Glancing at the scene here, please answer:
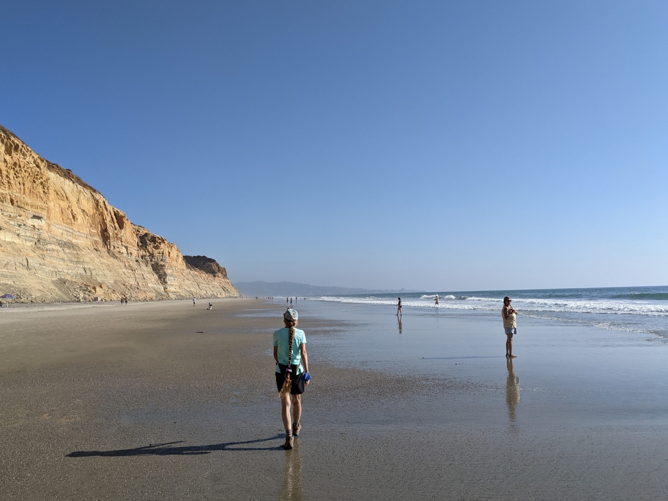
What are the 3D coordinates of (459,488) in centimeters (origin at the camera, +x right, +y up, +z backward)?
(108, -205, -369)

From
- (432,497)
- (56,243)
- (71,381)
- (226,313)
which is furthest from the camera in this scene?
(56,243)

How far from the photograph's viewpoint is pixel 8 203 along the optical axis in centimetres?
3643

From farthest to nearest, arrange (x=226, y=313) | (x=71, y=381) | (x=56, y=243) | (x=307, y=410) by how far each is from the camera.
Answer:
(x=56, y=243)
(x=226, y=313)
(x=71, y=381)
(x=307, y=410)

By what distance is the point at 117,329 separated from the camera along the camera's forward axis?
59.6 feet

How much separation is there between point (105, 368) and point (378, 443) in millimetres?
7296

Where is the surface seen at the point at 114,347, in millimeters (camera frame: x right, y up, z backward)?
(-6734, -2969, -12800)

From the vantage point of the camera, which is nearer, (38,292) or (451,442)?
(451,442)

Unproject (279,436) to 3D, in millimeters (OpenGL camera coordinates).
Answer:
(-648, -2200, -4989)

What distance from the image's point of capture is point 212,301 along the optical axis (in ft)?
251

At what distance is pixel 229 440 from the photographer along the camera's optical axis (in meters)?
4.87

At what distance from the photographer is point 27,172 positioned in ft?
129

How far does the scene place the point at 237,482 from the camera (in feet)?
12.4

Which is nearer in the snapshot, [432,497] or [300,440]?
[432,497]

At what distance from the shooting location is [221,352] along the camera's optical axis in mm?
12117

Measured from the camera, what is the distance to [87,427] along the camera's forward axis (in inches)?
209

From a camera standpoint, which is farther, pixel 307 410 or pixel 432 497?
pixel 307 410

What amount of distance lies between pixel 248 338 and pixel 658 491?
44.2ft

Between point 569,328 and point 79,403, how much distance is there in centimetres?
1799

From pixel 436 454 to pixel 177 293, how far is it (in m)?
80.2

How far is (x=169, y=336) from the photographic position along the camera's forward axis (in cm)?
1619

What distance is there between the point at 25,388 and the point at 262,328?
13.0 meters

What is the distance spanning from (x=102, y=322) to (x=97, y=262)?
110 ft
